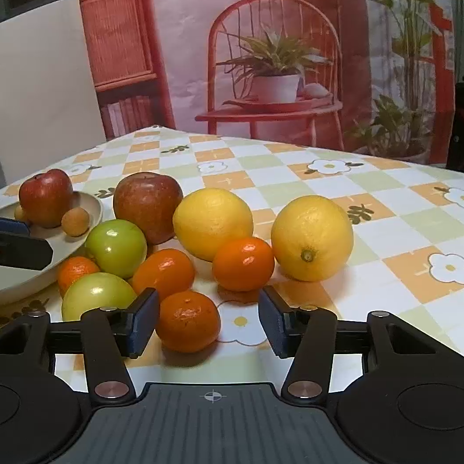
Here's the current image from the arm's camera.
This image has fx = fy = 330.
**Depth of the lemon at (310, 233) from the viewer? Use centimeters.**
18.9

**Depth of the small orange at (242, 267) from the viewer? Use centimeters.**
20.5

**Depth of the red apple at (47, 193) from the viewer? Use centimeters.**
30.3

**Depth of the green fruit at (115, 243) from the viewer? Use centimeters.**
23.0

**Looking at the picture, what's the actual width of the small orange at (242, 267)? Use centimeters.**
4.1

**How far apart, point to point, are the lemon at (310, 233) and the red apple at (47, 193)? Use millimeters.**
254

